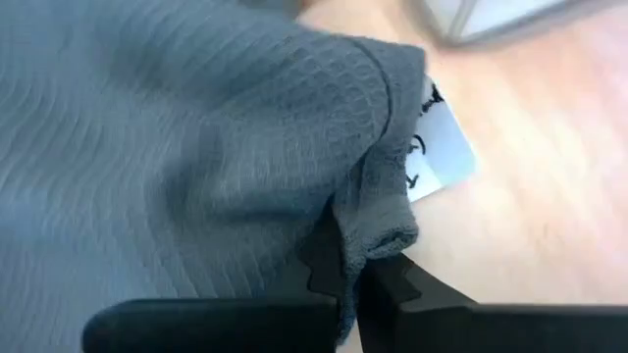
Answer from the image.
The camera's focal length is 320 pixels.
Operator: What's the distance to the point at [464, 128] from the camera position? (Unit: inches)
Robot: Depth: 4.4 in.
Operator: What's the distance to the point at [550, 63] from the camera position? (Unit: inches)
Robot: Depth: 4.5 in.
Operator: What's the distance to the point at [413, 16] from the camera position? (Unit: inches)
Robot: Depth: 4.8 in.
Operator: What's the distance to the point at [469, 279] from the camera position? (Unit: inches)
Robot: Depth: 4.1 in.
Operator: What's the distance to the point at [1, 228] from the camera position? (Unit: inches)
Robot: Depth: 5.2 in.
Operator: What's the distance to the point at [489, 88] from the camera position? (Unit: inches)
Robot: Depth: 4.5 in.
